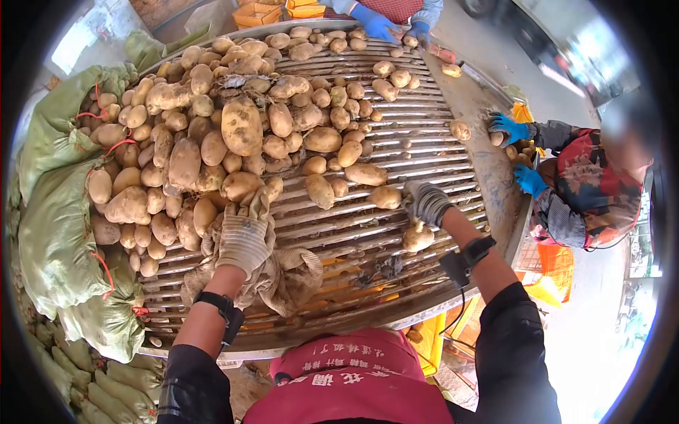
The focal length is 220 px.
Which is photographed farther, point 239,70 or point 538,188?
point 538,188

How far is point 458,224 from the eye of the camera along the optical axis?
0.357 meters

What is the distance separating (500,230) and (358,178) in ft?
1.584

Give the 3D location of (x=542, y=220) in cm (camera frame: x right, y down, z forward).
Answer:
(66.0, 0.8, 45.5)

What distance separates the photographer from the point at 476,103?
617mm

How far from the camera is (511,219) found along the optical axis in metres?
0.549

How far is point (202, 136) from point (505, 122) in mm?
902

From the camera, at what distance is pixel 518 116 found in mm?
706

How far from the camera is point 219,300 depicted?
26.8 cm

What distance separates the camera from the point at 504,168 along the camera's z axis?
0.591 metres

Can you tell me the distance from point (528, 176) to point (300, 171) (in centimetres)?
71.4

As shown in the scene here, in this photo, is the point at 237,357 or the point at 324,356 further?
the point at 237,357

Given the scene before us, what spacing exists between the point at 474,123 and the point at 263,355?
92.9 cm

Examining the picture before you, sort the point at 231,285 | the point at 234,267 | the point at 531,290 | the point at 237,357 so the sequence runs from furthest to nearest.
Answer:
the point at 531,290, the point at 237,357, the point at 234,267, the point at 231,285

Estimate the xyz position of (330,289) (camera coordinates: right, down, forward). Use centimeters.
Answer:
(-1.2, 16.3, 47.2)

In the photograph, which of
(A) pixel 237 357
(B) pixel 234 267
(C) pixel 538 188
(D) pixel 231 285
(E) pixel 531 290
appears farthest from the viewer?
(E) pixel 531 290

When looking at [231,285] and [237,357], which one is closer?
[231,285]

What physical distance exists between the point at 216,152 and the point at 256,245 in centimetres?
18.9

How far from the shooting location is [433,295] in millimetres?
498

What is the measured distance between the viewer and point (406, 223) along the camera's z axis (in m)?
0.520

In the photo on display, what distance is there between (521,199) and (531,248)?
3.028 feet

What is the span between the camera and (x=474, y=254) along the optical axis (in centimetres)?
30.8

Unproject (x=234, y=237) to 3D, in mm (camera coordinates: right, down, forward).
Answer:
(-179, 34, 352)
